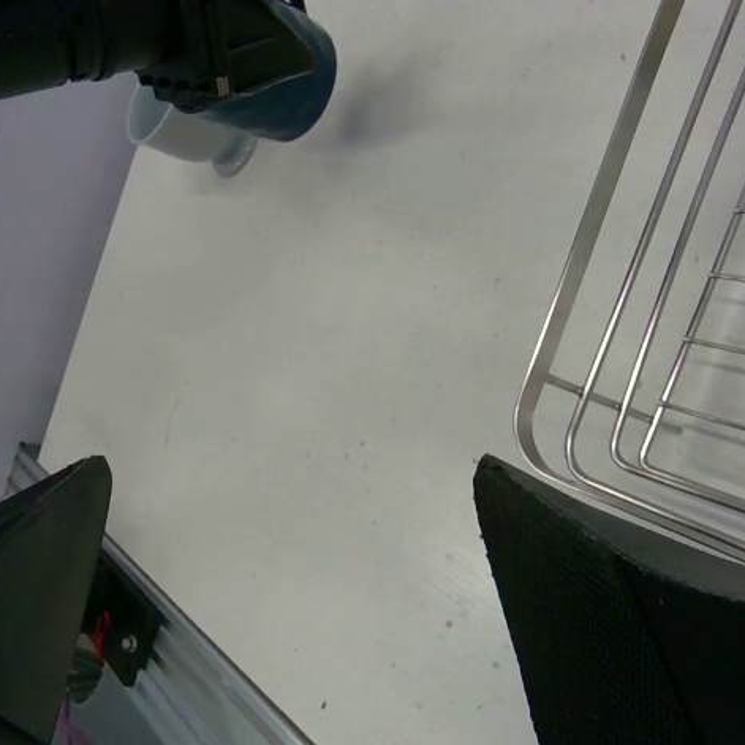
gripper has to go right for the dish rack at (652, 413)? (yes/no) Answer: Yes.
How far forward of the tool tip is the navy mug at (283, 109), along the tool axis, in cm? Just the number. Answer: 31.0
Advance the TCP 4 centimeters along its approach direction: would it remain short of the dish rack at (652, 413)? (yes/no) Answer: Yes.
